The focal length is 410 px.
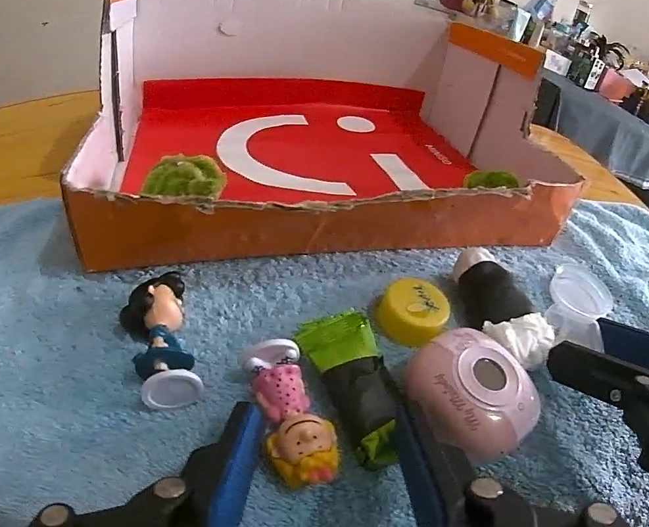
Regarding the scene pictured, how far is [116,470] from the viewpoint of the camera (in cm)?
10.2

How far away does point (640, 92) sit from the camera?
1.079m

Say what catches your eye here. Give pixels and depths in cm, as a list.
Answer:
- blonde pink-dress figurine (297,423): 11.2 cm
- dark-haired figurine (162,334): 12.8 cm
- green-and-black packet (356,377): 13.3 cm
- yellow cap (415,308): 16.1 cm
- orange box (313,236): 17.7 cm

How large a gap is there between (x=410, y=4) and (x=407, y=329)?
1.374 m

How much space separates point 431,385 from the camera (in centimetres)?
12.4

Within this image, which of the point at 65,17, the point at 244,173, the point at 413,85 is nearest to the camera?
the point at 244,173

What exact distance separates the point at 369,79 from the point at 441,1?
1.169 meters

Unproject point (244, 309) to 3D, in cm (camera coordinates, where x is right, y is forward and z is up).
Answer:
(-3.3, 16.1, -1.9)

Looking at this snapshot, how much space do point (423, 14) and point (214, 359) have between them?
33.4 cm

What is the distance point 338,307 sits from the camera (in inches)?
6.69

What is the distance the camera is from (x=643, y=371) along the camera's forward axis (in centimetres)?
11.3

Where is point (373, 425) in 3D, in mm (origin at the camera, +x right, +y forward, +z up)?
(16, 120, -51)

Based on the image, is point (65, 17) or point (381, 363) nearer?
point (381, 363)

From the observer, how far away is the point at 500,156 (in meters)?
0.282

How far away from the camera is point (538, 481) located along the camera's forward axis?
0.118 metres

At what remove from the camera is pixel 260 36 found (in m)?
0.292

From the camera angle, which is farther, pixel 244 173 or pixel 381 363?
pixel 244 173

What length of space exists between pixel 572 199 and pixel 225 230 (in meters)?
0.197
